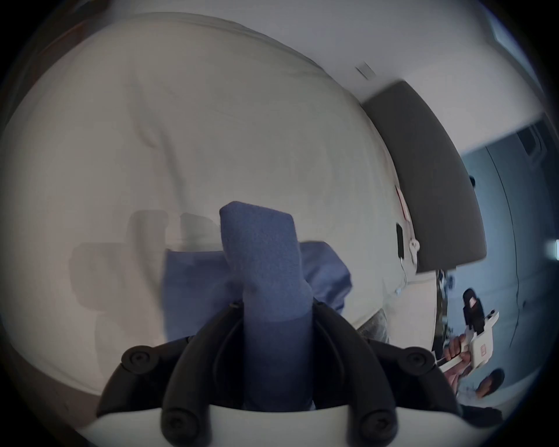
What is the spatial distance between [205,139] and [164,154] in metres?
0.074

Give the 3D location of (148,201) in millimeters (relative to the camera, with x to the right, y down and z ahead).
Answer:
(-166, -29, 166)

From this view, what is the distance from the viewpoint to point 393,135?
2.992ft

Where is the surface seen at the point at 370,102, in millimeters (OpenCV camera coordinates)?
(790, -1070, 1043)

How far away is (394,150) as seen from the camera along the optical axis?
91.6 centimetres

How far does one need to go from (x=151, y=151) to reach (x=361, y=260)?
51.5 centimetres

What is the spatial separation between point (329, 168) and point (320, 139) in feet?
0.345

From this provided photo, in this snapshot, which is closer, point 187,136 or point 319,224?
point 187,136

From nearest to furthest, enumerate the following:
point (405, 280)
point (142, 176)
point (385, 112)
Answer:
1. point (142, 176)
2. point (405, 280)
3. point (385, 112)

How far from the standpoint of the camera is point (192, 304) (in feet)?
0.523

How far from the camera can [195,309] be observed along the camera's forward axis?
0.159 metres

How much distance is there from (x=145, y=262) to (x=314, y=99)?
73.6 cm

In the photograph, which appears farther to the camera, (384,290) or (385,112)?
(385,112)

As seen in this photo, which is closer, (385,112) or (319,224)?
(319,224)

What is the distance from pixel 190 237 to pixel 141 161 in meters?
0.133

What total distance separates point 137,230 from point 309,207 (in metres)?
0.298

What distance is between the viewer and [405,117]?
80.9cm

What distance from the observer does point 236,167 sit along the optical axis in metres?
0.256

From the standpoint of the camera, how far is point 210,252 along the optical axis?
7.85 inches

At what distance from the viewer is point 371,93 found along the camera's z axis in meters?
1.018

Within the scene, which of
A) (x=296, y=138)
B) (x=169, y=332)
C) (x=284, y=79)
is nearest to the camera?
(x=169, y=332)

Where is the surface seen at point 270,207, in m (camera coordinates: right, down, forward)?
(-0.015, -0.028, 0.276)

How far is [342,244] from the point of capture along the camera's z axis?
0.374 meters
